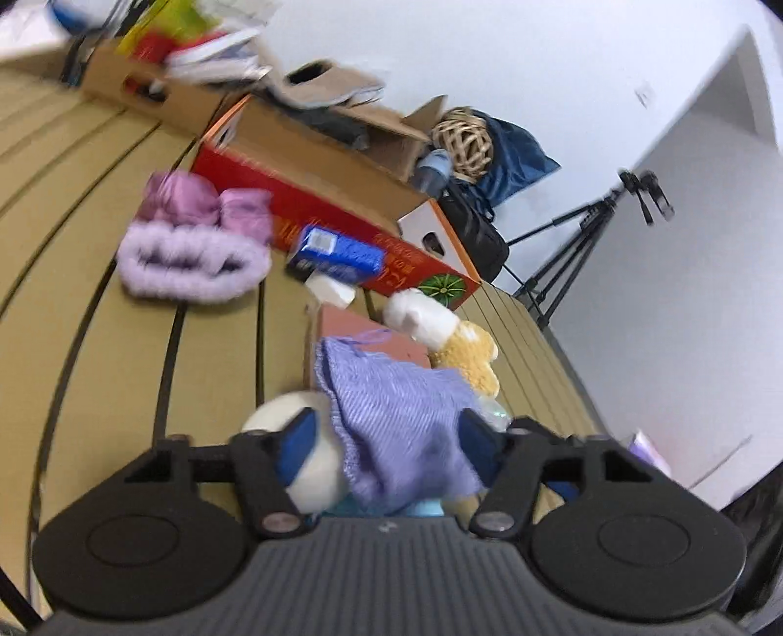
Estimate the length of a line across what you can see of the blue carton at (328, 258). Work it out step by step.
True size ~ 7.7 cm
Edges: (293, 248), (379, 273)
Size in the image = sqrt((379 - 293)**2 + (273 - 248)**2) = 90 px
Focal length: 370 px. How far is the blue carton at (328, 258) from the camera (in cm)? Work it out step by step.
Depth = focal length * true size / size in the image = 370 * 7.7 / 90 = 31.7 cm
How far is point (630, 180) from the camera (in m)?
0.920
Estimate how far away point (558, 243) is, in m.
1.414
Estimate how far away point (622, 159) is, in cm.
117.6
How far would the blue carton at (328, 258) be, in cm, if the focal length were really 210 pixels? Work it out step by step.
Depth = focal length * true size / size in the image = 210 * 7.7 / 90 = 18.0 cm
